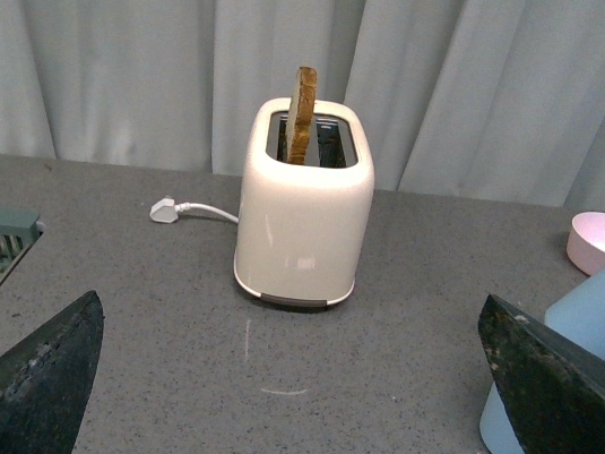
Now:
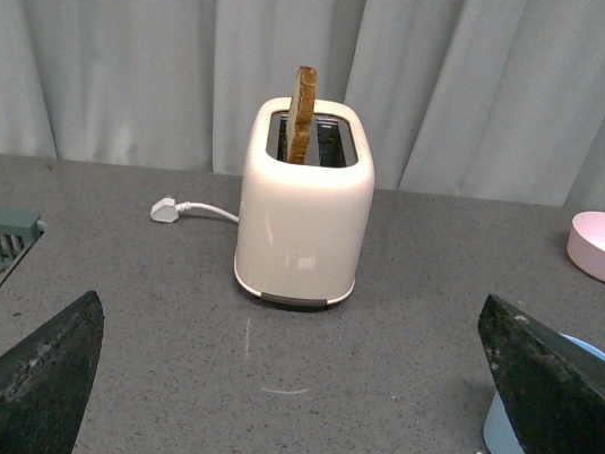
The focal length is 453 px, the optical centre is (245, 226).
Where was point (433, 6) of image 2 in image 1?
[433, 6]
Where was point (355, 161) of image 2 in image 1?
[355, 161]
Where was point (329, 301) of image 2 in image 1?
[329, 302]
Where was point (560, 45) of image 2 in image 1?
[559, 46]
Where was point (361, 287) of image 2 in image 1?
[361, 287]
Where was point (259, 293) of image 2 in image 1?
[259, 294]
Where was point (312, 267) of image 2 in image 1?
[312, 268]
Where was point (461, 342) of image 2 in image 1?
[461, 343]
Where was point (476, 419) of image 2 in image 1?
[476, 420]
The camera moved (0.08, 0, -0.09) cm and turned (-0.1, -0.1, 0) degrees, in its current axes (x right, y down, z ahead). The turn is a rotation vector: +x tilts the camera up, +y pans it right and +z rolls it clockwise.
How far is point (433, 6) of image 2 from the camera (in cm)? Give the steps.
Match in image 1: (433, 6)
Lens distortion: small
Corrected for the turn = (433, 6) rotated by (0.1, 0.1, 0) degrees = (434, 5)
Shift in x = 434 - 433 = 1 px, too small to triangulate
Depth by eye ≈ 59.4 cm
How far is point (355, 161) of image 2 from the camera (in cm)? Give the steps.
Match in image 1: (355, 161)
Lens distortion: small
Corrected for the turn = (355, 161) rotated by (0.1, 0.1, 0) degrees = (356, 160)
Shift in x = 356 - 355 = 1 px, too small to triangulate
Depth by eye ≈ 43.9 cm
